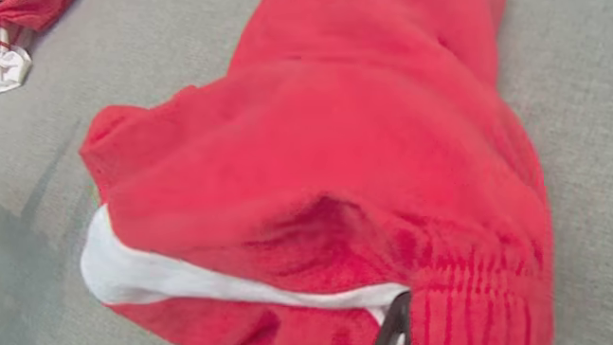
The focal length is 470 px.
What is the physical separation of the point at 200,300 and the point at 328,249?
0.168 ft

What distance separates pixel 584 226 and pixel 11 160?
0.431 m

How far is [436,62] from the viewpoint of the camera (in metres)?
0.161

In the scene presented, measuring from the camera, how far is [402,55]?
167 millimetres

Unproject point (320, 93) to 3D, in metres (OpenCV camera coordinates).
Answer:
(0.005, -0.023, 0.150)

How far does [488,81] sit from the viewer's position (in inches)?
7.08

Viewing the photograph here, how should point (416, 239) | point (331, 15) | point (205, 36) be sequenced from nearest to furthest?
1. point (416, 239)
2. point (331, 15)
3. point (205, 36)

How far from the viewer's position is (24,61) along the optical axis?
48.5 centimetres

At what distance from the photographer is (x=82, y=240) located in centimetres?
32.9

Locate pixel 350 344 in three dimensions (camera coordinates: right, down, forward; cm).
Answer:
(1.2, 5.0, 13.3)

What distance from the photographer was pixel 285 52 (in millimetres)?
201

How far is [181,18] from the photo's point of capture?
37.1 centimetres

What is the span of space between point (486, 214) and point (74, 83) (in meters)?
0.389

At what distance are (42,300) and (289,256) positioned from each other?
10.40 inches

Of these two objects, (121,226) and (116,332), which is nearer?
(121,226)

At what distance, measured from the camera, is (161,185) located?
0.526 ft

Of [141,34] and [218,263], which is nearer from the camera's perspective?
[218,263]

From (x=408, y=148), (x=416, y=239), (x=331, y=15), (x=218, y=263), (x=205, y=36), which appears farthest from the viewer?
(x=205, y=36)

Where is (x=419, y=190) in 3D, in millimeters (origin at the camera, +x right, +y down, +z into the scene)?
(27, 4, 112)

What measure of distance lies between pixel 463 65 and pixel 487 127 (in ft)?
0.102

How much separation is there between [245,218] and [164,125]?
63 mm

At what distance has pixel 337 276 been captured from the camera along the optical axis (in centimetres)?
13.1

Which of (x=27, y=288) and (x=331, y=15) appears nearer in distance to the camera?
(x=331, y=15)
